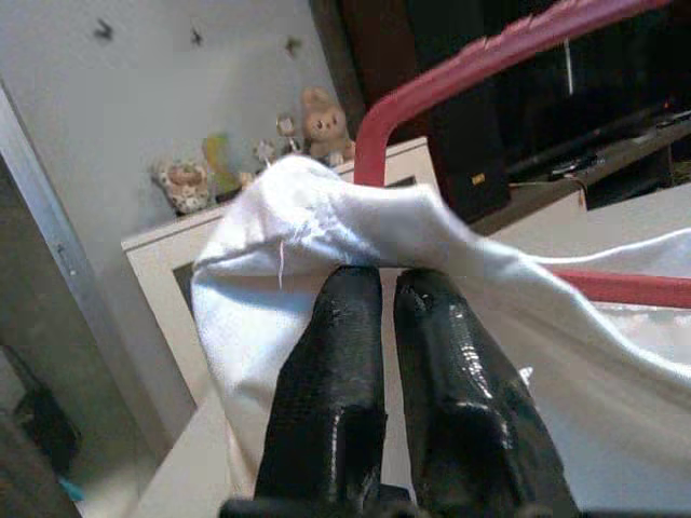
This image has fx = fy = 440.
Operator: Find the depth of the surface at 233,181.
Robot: 1144 mm
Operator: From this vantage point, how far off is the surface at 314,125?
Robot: 1225 mm
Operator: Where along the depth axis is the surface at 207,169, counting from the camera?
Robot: 1150 mm
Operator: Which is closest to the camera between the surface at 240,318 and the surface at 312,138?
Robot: the surface at 240,318
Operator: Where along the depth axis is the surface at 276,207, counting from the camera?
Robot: 94 mm
